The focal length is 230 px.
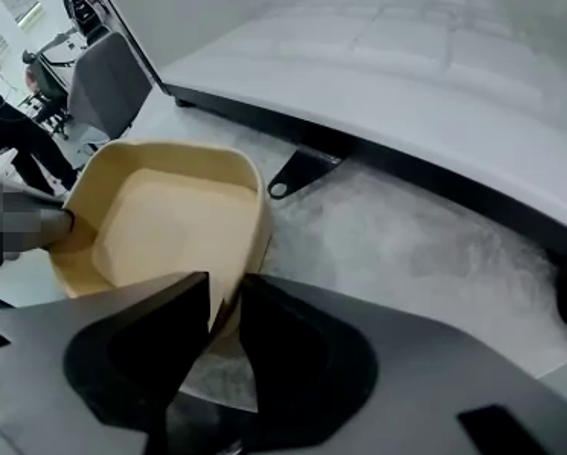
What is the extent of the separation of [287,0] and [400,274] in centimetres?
30.4

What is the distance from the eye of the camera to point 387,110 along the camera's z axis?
0.336 ft

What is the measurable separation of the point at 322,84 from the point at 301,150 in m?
0.043

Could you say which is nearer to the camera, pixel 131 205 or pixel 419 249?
pixel 419 249

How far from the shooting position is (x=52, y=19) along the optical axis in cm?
135.5

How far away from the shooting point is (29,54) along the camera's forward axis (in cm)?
116.9

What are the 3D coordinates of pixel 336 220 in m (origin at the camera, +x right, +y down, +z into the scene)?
(0.032, -0.004, 0.143)

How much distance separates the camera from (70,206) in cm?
13.1

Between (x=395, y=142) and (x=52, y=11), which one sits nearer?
(x=395, y=142)

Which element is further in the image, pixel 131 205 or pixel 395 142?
pixel 131 205

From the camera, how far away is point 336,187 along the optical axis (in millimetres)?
150

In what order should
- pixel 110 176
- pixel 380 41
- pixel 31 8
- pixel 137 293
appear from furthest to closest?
1. pixel 31 8
2. pixel 110 176
3. pixel 380 41
4. pixel 137 293

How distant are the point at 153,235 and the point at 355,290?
13.0cm

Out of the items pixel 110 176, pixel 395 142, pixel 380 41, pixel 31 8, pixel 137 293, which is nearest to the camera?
pixel 137 293

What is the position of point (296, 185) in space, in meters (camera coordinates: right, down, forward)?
(0.008, -0.024, 0.137)

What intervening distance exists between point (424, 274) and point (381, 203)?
45 mm

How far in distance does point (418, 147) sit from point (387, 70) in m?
0.053

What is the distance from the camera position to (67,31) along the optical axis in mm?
1468

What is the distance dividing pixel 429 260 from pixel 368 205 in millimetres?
45

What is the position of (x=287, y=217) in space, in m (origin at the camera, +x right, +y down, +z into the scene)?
(0.003, -0.006, 0.151)

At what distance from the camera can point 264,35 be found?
0.533 feet

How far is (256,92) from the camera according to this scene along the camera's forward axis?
0.133 meters

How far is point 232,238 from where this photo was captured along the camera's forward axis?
139mm
